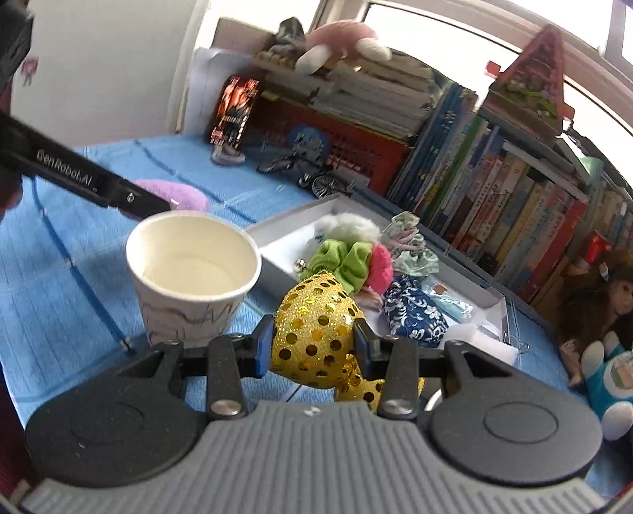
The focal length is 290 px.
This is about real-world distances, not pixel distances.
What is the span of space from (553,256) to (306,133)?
557 mm

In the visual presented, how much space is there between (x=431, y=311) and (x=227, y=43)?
62.4 centimetres

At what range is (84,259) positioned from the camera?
0.218 m

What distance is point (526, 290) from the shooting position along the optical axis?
0.473m

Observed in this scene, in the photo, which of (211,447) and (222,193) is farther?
(222,193)

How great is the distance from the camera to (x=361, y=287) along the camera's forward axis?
288 mm

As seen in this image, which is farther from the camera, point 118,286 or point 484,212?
point 484,212

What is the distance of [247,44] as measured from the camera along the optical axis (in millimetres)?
528

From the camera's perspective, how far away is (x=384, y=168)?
51.8cm

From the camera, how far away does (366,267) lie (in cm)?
27.8

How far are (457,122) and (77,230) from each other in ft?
1.910

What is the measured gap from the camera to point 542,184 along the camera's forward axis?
1.375 ft

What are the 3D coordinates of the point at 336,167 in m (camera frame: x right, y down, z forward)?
(0.046, -0.168, 0.562)

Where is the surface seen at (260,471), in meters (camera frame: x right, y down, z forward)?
(-0.009, 0.037, 0.040)

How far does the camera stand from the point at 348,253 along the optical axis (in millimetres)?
296

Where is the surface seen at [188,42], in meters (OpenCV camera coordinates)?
(-0.231, -0.389, 0.407)

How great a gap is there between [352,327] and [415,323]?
15.1 cm

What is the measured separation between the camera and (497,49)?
0.493 meters

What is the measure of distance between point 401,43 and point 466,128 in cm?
39.2

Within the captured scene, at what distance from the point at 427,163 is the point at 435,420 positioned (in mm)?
519

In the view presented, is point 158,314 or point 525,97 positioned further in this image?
point 525,97

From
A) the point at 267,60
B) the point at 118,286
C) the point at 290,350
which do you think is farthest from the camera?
the point at 267,60

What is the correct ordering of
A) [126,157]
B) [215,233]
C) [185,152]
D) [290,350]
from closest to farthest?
[290,350] → [215,233] → [126,157] → [185,152]
